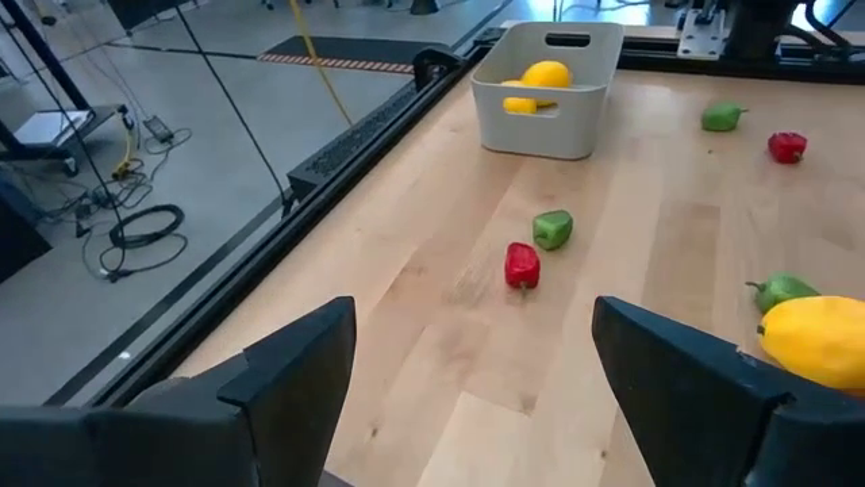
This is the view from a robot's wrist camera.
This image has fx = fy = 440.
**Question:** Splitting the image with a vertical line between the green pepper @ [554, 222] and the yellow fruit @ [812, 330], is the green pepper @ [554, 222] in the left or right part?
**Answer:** Left

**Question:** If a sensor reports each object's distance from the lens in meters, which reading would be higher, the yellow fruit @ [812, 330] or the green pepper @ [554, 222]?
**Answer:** The green pepper

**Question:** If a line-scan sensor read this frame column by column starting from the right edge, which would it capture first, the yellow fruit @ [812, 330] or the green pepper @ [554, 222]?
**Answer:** The yellow fruit

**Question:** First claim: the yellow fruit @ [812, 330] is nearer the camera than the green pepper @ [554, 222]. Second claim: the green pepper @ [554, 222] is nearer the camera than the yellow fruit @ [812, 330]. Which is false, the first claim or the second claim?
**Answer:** The second claim

